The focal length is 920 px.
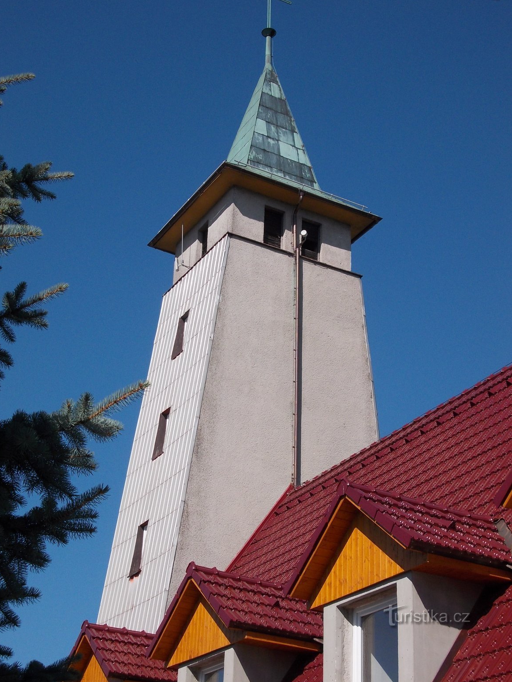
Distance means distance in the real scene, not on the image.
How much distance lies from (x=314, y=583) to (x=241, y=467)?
7.29 meters

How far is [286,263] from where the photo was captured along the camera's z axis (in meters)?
19.2

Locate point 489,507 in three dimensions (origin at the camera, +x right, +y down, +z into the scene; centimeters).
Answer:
(226, 161, 888)

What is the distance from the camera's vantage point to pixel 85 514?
745 cm

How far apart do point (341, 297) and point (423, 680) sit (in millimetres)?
12916

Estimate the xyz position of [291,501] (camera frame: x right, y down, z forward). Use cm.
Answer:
(58, 265, 1515)

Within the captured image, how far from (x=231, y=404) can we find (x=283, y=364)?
5.36 feet

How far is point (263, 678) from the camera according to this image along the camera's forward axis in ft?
31.0

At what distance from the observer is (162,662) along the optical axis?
11.4 m

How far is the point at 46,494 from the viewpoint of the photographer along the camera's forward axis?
7.52 metres

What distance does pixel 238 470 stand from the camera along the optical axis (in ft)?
52.6

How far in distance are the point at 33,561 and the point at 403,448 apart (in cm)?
660

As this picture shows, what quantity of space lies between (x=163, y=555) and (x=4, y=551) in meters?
7.91

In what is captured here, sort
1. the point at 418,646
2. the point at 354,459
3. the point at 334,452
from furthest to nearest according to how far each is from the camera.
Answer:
the point at 334,452, the point at 354,459, the point at 418,646

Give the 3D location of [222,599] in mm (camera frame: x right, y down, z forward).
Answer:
(-340, 2667, 9450)

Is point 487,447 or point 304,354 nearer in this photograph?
point 487,447

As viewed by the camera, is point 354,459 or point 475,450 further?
point 354,459

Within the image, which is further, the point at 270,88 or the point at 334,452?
the point at 270,88

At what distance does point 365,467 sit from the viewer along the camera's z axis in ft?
43.6

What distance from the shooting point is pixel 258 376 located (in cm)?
1742

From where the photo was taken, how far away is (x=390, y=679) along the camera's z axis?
7927 millimetres

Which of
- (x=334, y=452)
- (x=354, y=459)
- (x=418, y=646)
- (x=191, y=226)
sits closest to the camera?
(x=418, y=646)

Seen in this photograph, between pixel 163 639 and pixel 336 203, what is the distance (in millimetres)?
12239
